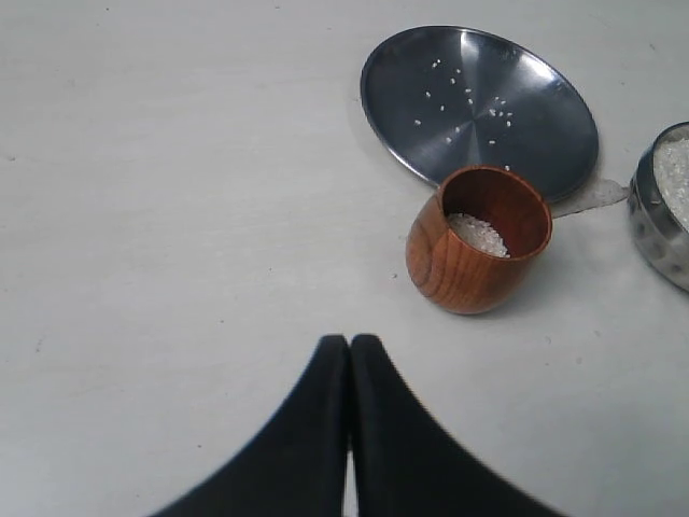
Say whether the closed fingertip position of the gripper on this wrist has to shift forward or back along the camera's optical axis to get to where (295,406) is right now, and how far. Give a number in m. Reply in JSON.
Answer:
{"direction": "back", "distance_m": 0.034}

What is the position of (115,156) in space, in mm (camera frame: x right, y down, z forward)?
(-158, -54, 370)

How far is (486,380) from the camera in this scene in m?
0.33

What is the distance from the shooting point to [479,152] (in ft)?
1.43

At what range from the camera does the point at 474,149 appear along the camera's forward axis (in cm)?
43.7

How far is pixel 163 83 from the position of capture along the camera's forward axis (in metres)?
0.42

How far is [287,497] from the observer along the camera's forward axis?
0.200 feet

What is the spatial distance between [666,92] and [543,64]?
145 millimetres

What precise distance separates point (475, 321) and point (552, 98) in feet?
0.78

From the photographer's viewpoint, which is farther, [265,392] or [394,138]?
[394,138]

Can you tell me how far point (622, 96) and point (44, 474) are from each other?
0.55m

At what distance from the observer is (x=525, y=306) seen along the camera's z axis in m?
0.36

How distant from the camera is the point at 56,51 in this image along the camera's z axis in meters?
0.41

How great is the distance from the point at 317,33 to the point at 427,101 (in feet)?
0.40

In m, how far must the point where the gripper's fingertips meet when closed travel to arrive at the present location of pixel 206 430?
0.20

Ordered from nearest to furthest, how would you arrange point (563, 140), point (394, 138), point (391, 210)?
point (391, 210), point (394, 138), point (563, 140)

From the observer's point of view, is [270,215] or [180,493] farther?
[270,215]

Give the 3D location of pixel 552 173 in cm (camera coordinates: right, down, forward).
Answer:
(16.8, -4.9, 42.7)

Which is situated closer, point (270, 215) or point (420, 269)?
point (420, 269)

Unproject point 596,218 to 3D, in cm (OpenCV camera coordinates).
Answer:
(20.0, -1.3, 42.0)

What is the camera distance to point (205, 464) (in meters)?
0.28

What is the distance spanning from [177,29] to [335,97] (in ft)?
0.48

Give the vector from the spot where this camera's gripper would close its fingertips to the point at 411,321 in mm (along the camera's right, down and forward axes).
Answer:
(43, 24, 222)

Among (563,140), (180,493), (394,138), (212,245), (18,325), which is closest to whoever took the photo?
(180,493)

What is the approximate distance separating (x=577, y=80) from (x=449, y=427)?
1.217 ft

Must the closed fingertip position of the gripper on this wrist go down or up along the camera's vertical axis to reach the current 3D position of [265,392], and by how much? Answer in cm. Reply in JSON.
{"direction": "down", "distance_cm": 5.7}

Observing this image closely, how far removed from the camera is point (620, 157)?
465 millimetres
